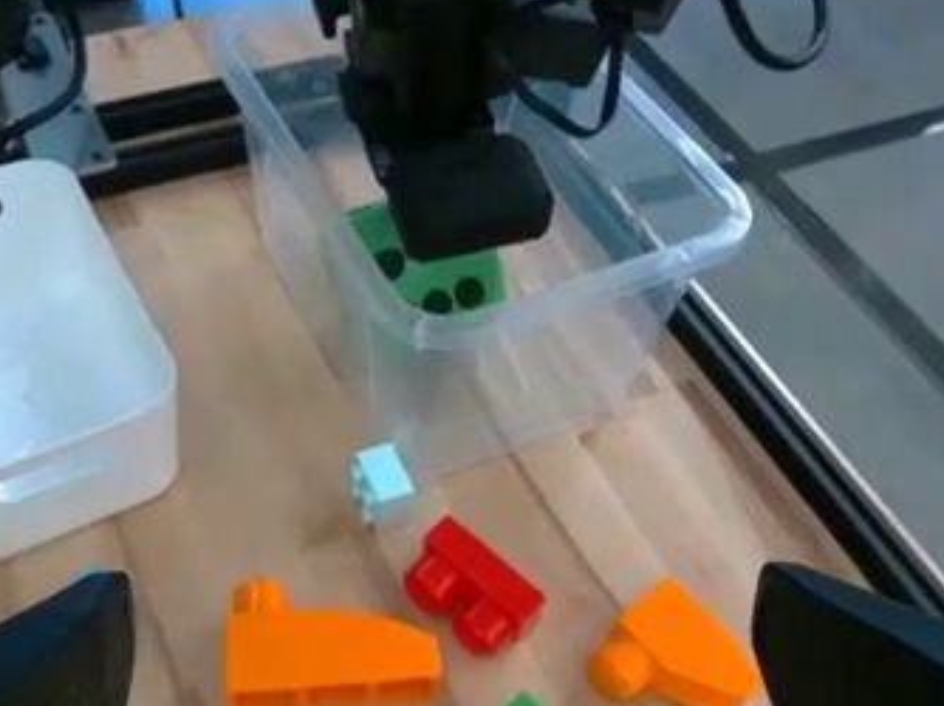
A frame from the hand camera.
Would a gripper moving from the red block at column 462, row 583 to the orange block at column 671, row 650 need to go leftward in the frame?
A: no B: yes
A
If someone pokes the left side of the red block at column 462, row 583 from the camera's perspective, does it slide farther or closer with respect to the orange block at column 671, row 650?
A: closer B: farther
A
